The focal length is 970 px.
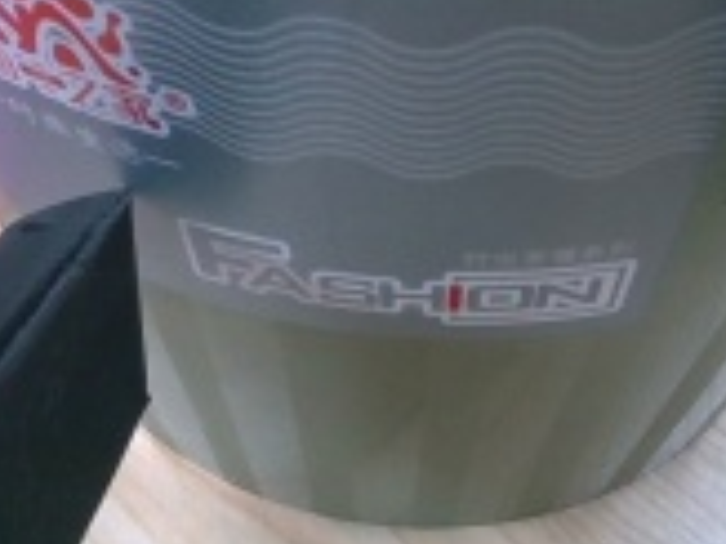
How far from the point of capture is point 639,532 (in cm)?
16.9

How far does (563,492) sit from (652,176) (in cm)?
8.4

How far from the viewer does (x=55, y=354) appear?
0.076 m

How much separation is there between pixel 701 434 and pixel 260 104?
12.5cm

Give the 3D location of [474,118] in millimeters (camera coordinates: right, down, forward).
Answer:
(10, -14, 85)

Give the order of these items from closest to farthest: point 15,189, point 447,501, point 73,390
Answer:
point 73,390 < point 15,189 < point 447,501

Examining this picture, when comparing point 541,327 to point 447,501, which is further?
point 447,501

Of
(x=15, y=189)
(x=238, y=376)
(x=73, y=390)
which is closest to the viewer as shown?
(x=73, y=390)

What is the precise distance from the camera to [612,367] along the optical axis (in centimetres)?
12.7

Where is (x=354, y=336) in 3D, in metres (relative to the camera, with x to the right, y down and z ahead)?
(-0.001, 0.007, 0.117)

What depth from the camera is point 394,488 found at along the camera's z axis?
15.4 cm

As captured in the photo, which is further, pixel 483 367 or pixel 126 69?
pixel 483 367

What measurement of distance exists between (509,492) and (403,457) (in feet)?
0.079

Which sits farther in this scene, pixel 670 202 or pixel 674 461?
pixel 674 461

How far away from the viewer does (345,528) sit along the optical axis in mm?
170

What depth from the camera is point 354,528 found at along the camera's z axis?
0.557 feet

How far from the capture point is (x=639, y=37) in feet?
0.256

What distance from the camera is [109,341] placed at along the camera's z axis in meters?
0.086

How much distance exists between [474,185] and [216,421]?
0.071 meters

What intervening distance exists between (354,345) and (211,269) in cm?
2.9

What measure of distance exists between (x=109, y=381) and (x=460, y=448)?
0.219 ft

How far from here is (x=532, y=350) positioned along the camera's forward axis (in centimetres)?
11.9

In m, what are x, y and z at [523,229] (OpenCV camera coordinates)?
(0.017, -0.004, 0.099)
